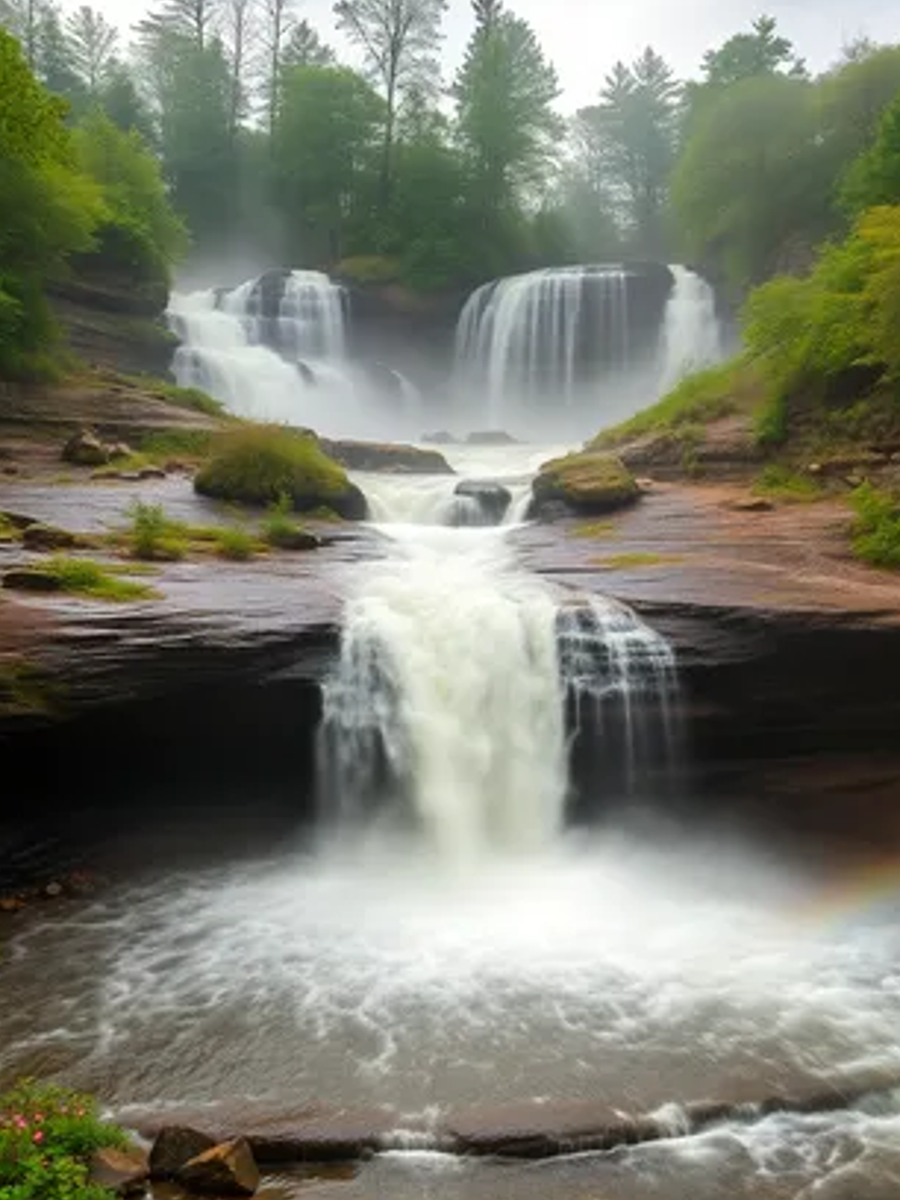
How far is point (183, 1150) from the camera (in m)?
4.352
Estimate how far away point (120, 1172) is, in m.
4.250
